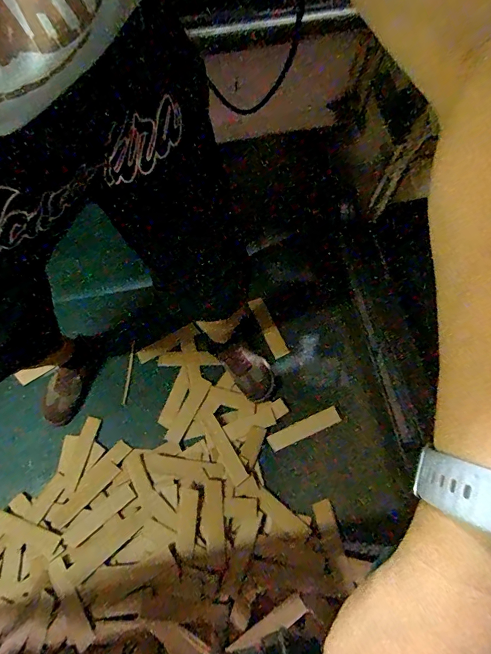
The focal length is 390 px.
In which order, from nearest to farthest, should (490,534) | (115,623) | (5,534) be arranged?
(490,534), (115,623), (5,534)

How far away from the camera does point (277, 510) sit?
35.73 inches

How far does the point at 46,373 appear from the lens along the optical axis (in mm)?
975

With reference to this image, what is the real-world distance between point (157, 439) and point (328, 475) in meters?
0.416

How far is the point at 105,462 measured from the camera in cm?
94.8

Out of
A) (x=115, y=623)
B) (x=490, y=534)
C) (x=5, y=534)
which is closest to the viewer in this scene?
(x=490, y=534)

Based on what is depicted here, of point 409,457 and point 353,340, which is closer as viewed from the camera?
point 409,457

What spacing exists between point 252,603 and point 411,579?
0.806 meters

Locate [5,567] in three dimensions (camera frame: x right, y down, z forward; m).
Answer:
(-0.538, 0.539, 0.859)

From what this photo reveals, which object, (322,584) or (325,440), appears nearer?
(322,584)

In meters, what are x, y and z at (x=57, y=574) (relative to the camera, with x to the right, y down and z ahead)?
(-0.408, 0.536, 0.839)

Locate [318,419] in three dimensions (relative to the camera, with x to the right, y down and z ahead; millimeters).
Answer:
(174, 225, 970)

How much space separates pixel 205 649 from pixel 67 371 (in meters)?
0.667

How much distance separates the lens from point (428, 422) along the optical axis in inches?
34.29

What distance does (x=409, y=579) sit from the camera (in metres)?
0.156

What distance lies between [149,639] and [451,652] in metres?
0.851

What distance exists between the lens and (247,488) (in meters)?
0.924

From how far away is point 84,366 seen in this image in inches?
39.56

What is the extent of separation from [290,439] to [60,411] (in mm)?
579

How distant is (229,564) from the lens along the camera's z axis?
84.8 centimetres

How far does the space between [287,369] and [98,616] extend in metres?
0.668

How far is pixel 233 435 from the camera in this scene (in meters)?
0.974

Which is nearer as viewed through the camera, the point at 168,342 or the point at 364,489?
the point at 364,489
